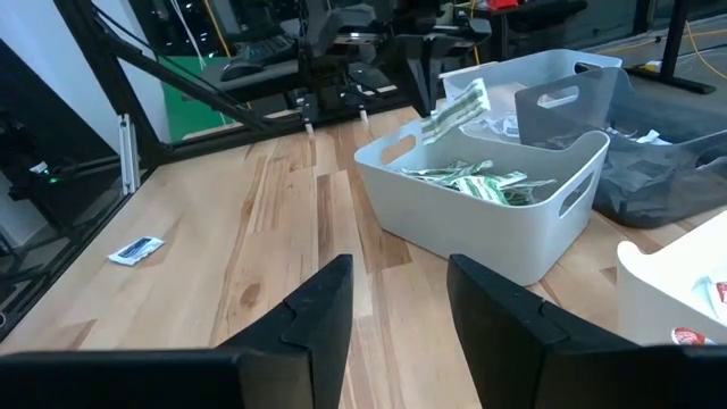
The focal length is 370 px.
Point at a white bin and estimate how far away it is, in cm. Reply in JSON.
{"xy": [516, 239], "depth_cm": 26.1}
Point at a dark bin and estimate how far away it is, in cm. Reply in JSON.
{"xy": [662, 183], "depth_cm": 31.0}
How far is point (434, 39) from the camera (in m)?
0.364
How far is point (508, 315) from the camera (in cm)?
6.9
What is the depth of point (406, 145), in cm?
42.3
